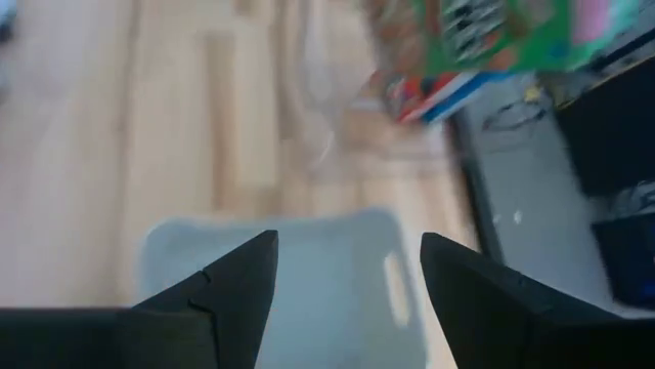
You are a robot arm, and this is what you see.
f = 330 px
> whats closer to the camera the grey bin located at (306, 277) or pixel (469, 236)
The grey bin located at (306, 277).
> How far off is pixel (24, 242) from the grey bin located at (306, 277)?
About 21.9 cm.
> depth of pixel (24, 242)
About 23.9 cm.
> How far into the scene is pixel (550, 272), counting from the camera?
About 167.4 cm.
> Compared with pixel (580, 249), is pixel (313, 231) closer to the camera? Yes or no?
Yes.
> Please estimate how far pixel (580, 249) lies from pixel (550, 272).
About 31.6 cm.
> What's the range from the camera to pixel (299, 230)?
About 31.1 cm.
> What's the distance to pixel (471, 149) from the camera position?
About 44.4 cm.
